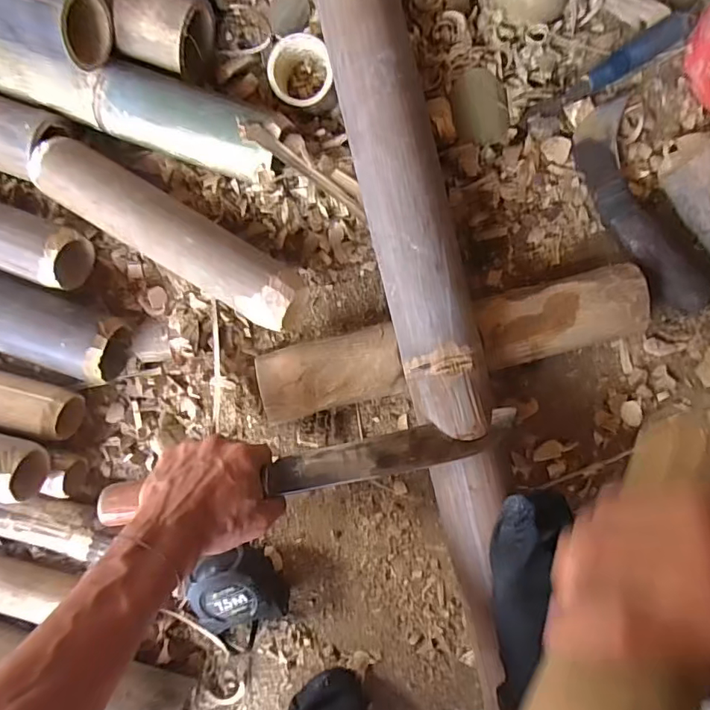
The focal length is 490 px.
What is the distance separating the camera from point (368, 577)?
515 mm

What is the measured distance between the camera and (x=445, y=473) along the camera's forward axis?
1.400ft

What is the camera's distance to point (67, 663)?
25.8 centimetres

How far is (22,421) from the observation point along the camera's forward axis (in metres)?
0.471

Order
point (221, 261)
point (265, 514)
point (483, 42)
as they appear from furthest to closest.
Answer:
point (483, 42), point (221, 261), point (265, 514)

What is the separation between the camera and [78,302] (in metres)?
0.503

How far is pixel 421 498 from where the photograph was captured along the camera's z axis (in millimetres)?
510

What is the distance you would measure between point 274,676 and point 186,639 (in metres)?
0.102

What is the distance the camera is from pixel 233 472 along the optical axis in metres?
0.371

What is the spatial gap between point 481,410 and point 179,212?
1.054 feet

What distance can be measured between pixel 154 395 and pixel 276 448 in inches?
5.40

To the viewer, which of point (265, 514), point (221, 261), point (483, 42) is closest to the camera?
point (265, 514)

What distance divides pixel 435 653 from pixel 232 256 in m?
0.448

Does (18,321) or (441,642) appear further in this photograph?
(441,642)

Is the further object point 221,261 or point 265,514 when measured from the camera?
point 221,261

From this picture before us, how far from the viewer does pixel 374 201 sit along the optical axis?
42.4 cm

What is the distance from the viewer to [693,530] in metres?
0.244

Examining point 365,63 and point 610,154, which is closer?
point 365,63

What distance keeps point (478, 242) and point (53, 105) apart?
43.8 cm

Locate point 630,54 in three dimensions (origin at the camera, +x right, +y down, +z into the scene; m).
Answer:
(0.261, -0.284, 0.468)

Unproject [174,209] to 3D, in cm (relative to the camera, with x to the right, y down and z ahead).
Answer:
(-16.5, -13.3, 45.3)

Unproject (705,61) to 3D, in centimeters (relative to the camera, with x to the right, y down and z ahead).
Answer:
(32.5, -27.2, 45.8)

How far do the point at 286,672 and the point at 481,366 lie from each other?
0.382 meters
